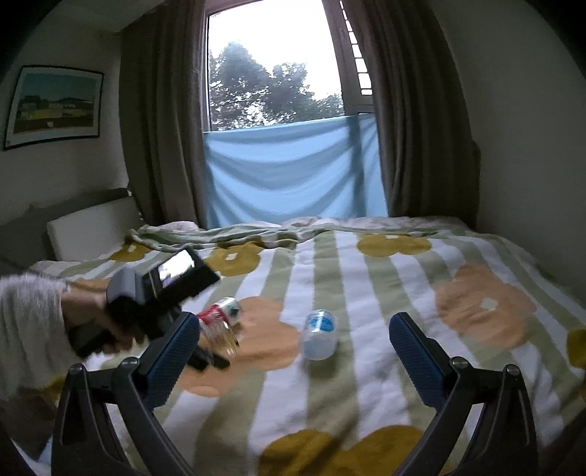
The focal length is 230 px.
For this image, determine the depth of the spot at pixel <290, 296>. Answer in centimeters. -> 53.6
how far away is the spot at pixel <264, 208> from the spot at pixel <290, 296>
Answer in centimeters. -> 87.5
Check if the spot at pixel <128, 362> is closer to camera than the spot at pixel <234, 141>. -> yes
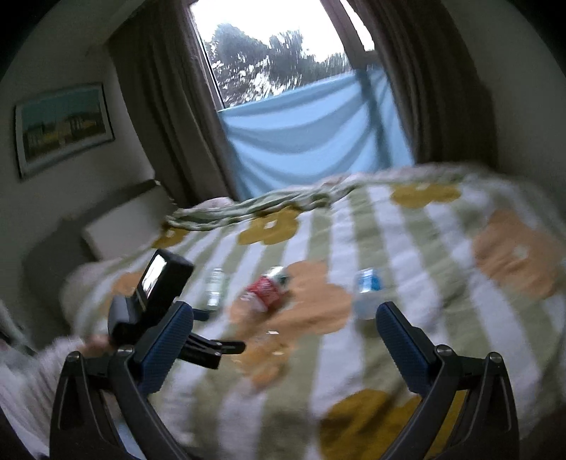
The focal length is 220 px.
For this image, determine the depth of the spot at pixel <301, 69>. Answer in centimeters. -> 98.6
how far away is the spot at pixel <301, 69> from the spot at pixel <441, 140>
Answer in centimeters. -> 87.6
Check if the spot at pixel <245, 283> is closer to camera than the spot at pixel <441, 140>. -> yes
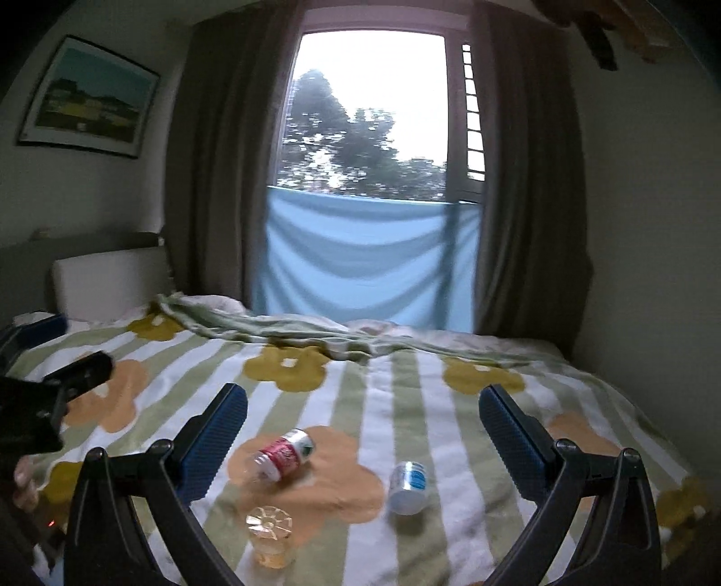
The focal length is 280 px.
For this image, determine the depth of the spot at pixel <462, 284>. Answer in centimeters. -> 128.3
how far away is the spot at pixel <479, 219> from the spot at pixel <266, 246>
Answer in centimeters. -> 101.6
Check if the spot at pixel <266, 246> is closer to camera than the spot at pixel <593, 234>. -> no
